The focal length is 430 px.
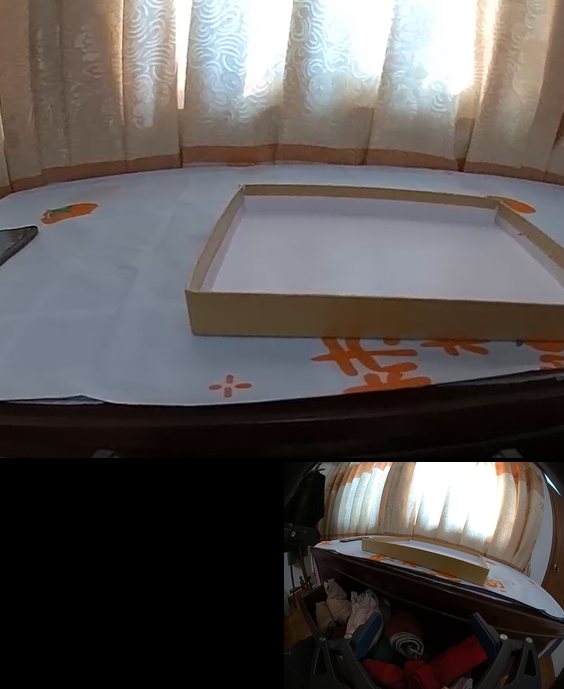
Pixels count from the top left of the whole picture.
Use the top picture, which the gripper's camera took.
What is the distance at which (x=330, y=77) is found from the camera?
2.172 feet

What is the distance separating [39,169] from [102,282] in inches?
19.39

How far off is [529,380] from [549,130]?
2.206 ft

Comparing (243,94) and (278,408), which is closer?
(278,408)

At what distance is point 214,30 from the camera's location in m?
0.610

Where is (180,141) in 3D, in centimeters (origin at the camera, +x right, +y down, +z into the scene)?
(-16.9, -15.4, 70.1)

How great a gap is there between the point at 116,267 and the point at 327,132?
46.3cm

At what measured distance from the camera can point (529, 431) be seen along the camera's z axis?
20.2 centimetres

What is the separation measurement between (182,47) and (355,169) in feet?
1.129

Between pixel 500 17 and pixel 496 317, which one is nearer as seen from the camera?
pixel 496 317

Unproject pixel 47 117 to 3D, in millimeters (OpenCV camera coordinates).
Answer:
(-396, -213, 640)

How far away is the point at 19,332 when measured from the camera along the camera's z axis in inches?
9.86

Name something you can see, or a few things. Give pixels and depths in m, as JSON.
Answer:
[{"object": "shallow cardboard box lid", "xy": [402, 268], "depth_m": 0.336}]

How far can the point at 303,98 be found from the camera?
674 millimetres

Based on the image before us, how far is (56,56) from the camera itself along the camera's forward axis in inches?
23.42

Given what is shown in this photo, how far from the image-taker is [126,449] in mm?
182

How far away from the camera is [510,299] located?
29.0 cm

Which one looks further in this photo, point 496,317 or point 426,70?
point 426,70
